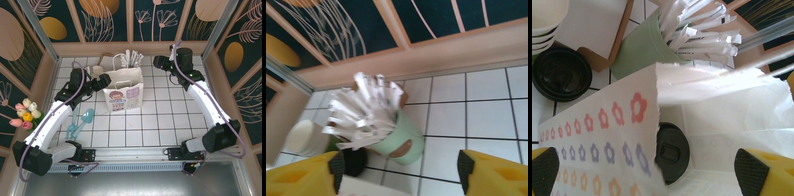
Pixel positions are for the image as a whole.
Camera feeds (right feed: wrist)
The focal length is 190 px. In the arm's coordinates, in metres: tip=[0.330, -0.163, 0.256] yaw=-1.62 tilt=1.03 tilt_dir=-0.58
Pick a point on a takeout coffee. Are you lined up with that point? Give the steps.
Takeout coffee: pixel (672, 151)
Going straight down, the gripper lands at: (617, 157)
Gap right in the image: about 0.148 m
Gap up in the image: about 0.010 m
Image right, in the arm's axes = (cos(yaw), sin(yaw)) = (cos(-1.62), sin(-1.62)) = (-0.049, -0.999)
Image up, in the arm's axes = (-sin(yaw), cos(yaw)) = (0.999, -0.049)
Move = gap right * image right + gap up * image up = 0.148 * (-0.049, -0.999) + 0.010 * (0.999, -0.049) = (0.003, -0.148) m
Goal = tip + move = (0.330, -0.163) + (0.003, -0.148) = (0.333, -0.311) m
Length of the move = sqrt(0.003^2 + (-0.148)^2) = 0.148 m
Lined up (within 0.02 m)? 0.148 >= 0.02, so no
